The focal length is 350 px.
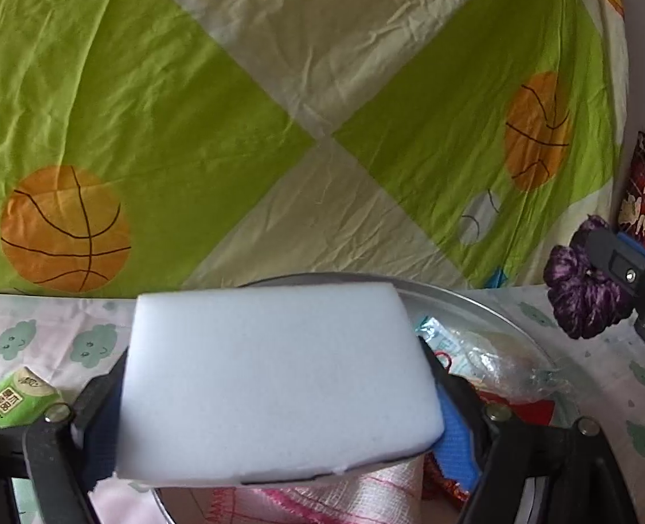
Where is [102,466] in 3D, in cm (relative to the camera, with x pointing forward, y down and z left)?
(6.1, 5.0, 5.0)

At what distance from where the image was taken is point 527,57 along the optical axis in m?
0.328

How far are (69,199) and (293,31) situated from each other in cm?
24.5

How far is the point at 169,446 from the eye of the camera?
0.069 metres

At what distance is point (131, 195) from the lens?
0.883 feet

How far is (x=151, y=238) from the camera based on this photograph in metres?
0.304

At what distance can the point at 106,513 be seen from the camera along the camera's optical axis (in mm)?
132

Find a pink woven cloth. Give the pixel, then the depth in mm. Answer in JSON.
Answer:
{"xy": [334, 515], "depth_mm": 132}

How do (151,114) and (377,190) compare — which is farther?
(377,190)

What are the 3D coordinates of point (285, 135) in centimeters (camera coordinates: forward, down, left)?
(29.0, -11.0, 3.1)

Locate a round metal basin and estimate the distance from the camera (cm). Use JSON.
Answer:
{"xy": [504, 324], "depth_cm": 25.0}

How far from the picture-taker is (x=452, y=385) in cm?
8.9

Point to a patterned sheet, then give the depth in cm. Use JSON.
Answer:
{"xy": [231, 57], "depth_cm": 23.9}

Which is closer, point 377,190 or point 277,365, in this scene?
point 277,365

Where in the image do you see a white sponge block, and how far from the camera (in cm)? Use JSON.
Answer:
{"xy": [277, 378], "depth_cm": 8.7}

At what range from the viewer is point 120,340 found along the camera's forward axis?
28.0 centimetres

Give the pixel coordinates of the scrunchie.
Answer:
[581,292]

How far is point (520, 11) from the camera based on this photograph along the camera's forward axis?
0.967 feet

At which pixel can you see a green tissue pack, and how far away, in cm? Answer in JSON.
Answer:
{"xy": [16, 398], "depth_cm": 15.5}

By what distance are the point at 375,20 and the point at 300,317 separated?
0.287m

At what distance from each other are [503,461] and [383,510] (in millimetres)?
101

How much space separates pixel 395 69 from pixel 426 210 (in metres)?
0.163

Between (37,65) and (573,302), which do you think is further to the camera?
(37,65)
